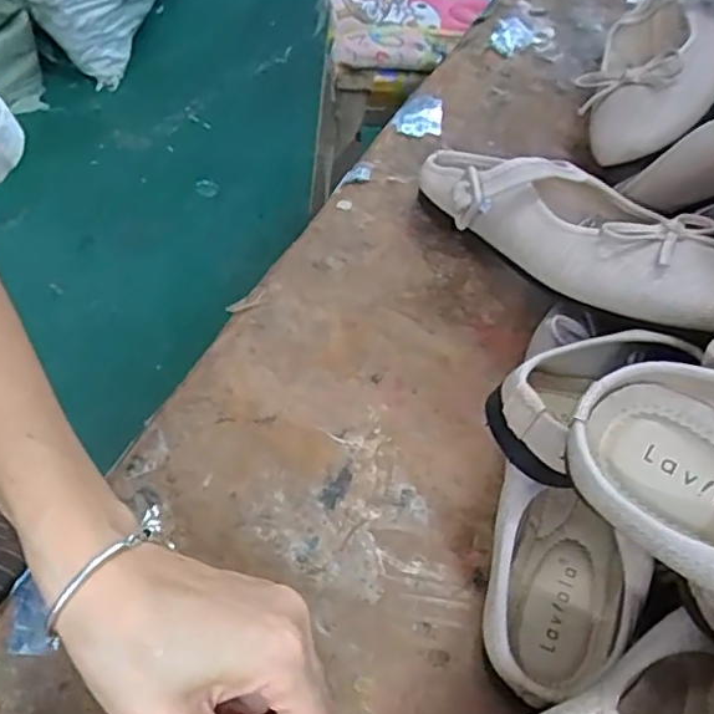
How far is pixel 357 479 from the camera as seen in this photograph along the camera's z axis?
1.234 ft

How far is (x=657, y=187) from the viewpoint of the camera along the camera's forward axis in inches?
16.48

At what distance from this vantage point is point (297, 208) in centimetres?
151.5

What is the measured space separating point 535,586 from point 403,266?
0.722 feet

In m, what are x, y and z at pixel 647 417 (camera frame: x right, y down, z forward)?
(0.104, 0.022, 0.261)

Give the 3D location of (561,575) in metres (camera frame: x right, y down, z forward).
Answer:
(0.096, 0.102, 0.338)

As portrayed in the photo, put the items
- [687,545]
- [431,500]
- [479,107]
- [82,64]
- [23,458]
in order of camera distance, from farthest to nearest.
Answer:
[82,64], [479,107], [431,500], [23,458], [687,545]

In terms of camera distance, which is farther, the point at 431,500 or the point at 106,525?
the point at 431,500

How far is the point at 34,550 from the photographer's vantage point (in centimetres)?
26.0

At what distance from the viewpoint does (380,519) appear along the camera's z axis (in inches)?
14.35

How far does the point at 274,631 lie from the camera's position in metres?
0.26

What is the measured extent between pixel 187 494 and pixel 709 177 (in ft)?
1.07

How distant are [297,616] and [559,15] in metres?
0.57

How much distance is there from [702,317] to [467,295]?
0.16m

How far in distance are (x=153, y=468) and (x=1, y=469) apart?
10.2 centimetres

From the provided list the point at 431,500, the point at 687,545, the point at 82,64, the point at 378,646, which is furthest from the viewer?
the point at 82,64

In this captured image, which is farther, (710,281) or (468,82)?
(468,82)

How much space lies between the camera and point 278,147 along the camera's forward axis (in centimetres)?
164.8

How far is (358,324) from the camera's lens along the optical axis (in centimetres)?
43.7

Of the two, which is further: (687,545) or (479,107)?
(479,107)

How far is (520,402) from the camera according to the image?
299 mm

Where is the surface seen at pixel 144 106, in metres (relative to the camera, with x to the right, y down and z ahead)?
(-0.523, -0.616, 1.763)

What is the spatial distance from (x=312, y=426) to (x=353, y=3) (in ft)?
2.69
